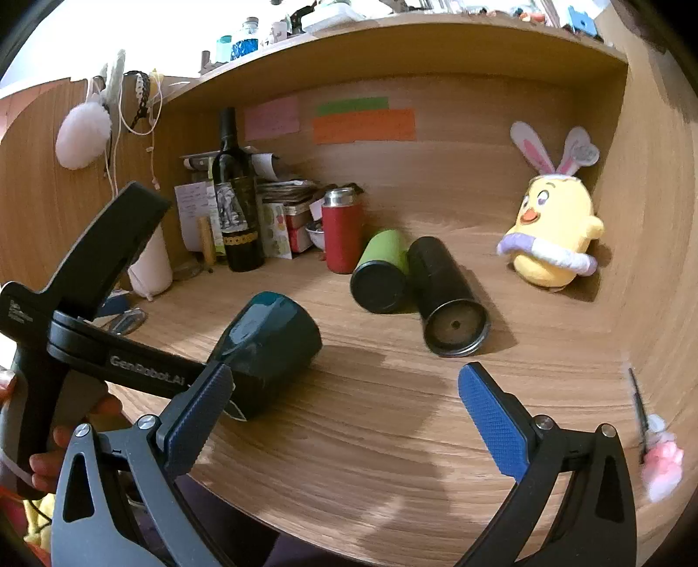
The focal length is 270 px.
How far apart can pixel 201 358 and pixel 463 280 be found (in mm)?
281

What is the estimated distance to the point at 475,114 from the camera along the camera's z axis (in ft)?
1.19

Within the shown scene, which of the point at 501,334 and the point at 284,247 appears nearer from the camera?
the point at 501,334

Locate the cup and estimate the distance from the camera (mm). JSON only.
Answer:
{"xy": [271, 345], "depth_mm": 186}

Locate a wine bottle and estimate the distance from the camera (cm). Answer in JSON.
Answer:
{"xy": [238, 205], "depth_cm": 40.9}

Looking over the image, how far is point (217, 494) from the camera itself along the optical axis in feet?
0.40

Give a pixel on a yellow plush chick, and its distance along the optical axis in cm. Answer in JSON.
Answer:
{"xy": [552, 231], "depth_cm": 27.4}

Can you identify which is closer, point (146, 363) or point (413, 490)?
point (146, 363)

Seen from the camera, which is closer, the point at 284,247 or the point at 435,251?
the point at 435,251

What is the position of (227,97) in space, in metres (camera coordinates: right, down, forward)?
(-0.235, -0.388, 0.404)

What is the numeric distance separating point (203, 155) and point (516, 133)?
58.6 cm

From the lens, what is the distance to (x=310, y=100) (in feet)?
1.49

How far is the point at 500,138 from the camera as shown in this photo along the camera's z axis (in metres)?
0.36

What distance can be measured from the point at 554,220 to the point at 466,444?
307 mm

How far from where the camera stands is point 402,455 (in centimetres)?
15.2

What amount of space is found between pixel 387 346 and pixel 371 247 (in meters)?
0.15

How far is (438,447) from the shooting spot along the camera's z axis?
0.504ft

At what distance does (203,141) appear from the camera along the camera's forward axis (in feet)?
1.65

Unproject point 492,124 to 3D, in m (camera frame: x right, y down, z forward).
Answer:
(0.265, -0.295, 0.358)

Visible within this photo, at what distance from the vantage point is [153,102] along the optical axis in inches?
12.47
